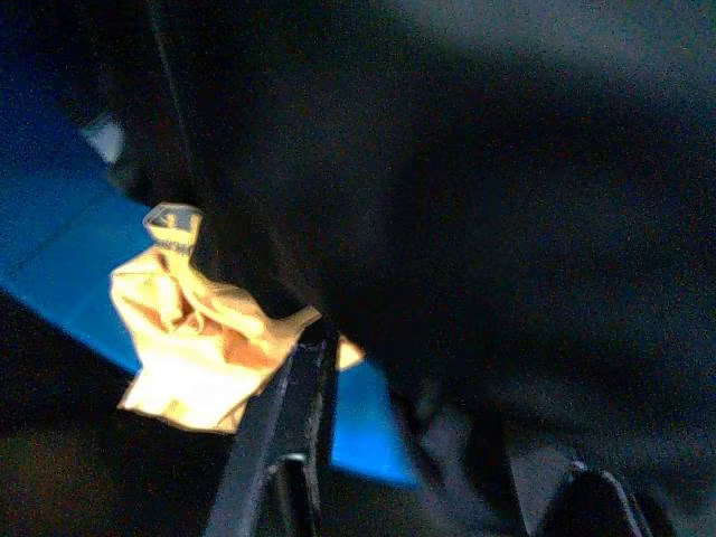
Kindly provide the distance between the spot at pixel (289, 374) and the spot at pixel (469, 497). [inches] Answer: 2.1
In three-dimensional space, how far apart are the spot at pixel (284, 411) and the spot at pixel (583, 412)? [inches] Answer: 2.0
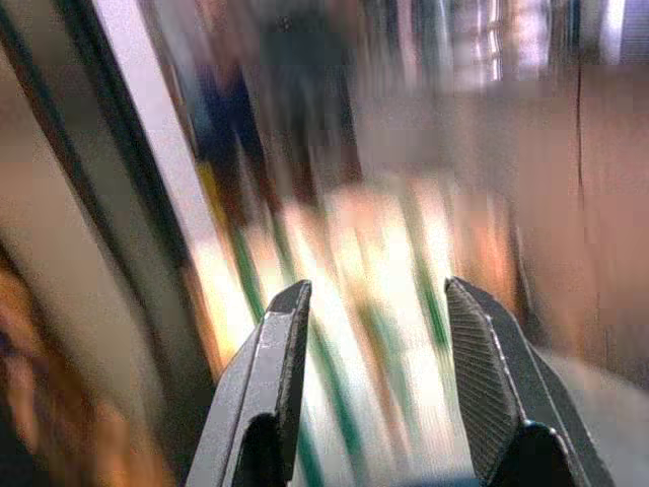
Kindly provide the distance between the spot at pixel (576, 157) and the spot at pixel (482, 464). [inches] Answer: 40.4
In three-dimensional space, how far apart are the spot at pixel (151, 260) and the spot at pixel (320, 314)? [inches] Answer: 24.3
